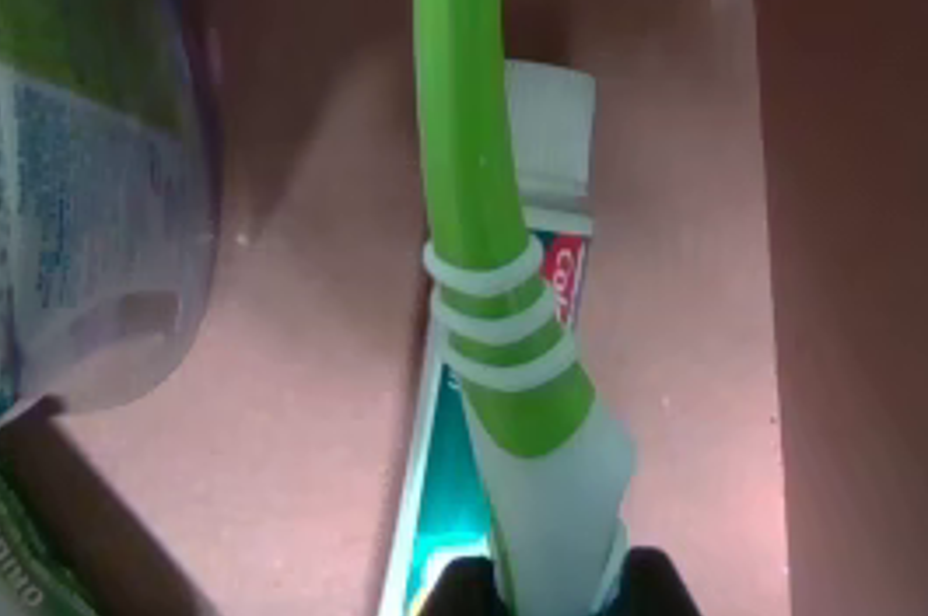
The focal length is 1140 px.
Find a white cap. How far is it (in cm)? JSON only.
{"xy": [544, 89], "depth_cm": 16.9}
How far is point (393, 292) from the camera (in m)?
0.173
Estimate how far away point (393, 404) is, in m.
0.173
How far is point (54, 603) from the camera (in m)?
0.150
